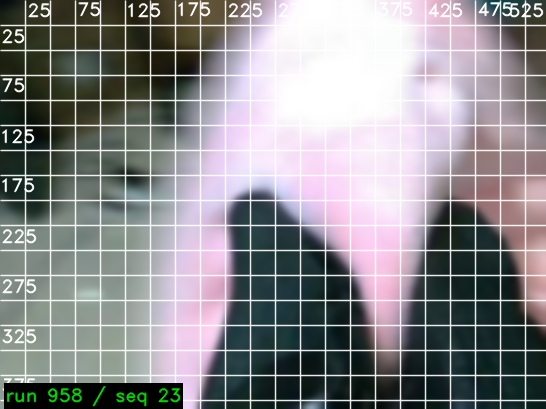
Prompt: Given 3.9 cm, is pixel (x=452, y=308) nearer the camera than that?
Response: no

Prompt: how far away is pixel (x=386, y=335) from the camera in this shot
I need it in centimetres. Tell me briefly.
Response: Pixel (x=386, y=335) appears at a camera distance of 6.7 cm.

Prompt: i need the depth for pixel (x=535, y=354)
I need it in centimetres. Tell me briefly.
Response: By my estimate, pixel (x=535, y=354) is 6.2 cm from the camera.

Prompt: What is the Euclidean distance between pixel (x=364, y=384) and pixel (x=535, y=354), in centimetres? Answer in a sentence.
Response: Measured point to point, pixel (x=364, y=384) and pixel (x=535, y=354) are 1.6 cm apart.

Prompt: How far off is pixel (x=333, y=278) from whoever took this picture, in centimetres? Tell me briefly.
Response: Pixel (x=333, y=278) has a depth from the camera of 6.9 cm.

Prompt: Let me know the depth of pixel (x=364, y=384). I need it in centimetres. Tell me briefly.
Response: Pixel (x=364, y=384) is at a depth of 6.3 cm.

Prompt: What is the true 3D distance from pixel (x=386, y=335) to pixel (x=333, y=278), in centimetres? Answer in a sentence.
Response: Taking depth into account, pixel (x=386, y=335) and pixel (x=333, y=278) are 0.8 cm apart.

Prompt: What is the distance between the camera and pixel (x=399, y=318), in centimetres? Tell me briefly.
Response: Pixel (x=399, y=318) is at a depth of 6.7 cm.

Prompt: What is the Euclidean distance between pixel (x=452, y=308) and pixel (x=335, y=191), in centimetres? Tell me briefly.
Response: Going straight from pixel (x=452, y=308) to pixel (x=335, y=191) covers 2.1 cm.

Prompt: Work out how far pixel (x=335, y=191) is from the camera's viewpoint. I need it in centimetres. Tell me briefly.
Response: Pixel (x=335, y=191) is at a depth of 8.0 cm.

